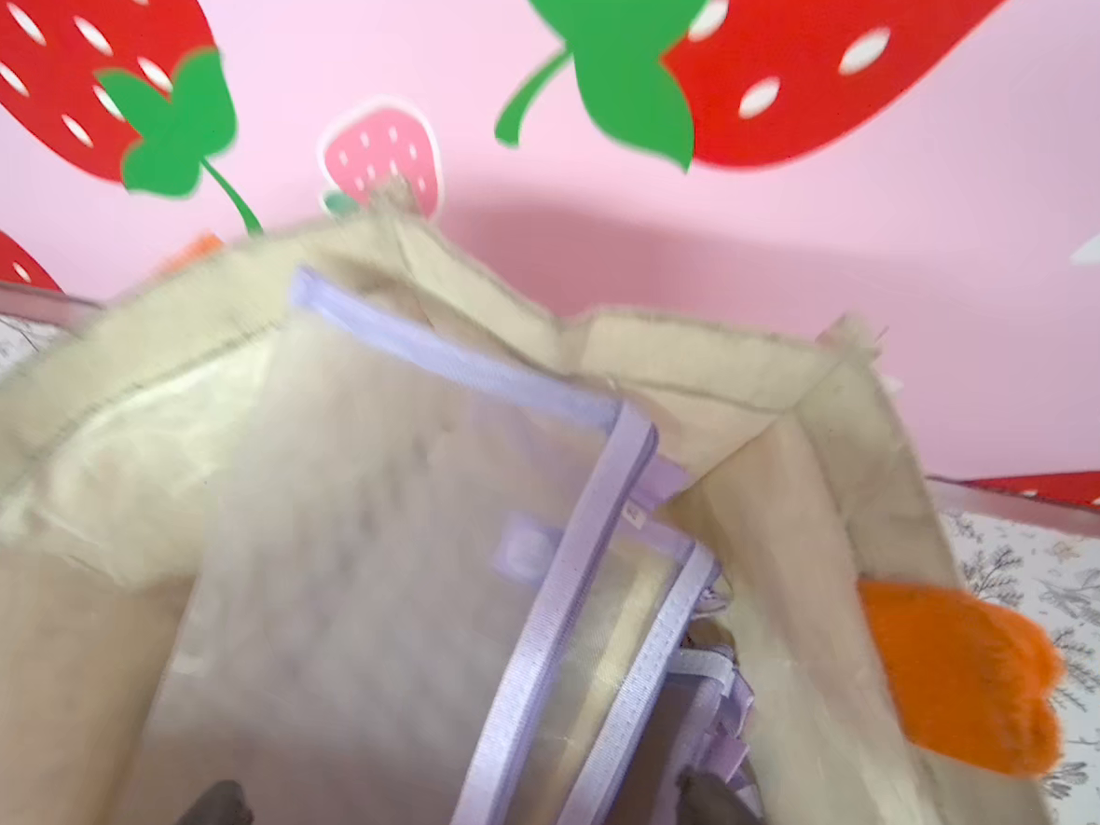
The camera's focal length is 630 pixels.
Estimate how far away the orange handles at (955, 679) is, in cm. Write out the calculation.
True span: about 3.8 cm
Edges: (931, 750), (983, 601)
Span in pixels = sqrt((983 - 931)^2 + (750 - 601)^2) = 158 px
Distance from the camera = focal length * true span / span in pixels = 630 * 3.8 / 158 = 15.2 cm
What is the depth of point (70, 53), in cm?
32.2
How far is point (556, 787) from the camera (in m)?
0.221
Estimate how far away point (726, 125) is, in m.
0.266
